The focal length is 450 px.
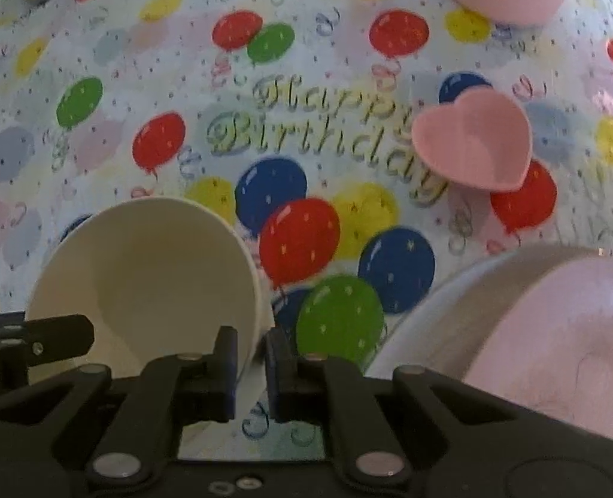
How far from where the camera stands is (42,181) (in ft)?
0.97

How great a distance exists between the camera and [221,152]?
0.922 feet

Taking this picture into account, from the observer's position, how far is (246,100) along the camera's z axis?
29.5 centimetres

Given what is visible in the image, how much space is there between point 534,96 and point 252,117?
7.81 inches

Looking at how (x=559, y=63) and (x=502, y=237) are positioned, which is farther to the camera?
(x=559, y=63)

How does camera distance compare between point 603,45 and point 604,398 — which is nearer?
point 604,398

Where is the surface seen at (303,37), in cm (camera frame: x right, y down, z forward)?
(0.1, -16.0, 31.2)

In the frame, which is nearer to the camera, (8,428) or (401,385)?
(8,428)

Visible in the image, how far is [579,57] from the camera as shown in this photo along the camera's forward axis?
0.28 metres

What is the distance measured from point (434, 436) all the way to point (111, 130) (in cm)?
31.3

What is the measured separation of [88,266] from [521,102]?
281mm

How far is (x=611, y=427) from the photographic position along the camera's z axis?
172 mm

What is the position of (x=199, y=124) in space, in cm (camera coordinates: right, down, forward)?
(-7.3, -8.5, 29.2)

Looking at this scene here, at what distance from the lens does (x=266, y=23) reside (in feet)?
1.06

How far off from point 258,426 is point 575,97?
298 mm

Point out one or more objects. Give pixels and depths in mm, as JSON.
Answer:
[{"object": "heart dish", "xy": [473, 147], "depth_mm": 257}, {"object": "plate", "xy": [583, 352], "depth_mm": 185}]

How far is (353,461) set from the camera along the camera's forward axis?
0.195 ft

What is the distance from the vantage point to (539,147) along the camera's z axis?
0.839 ft
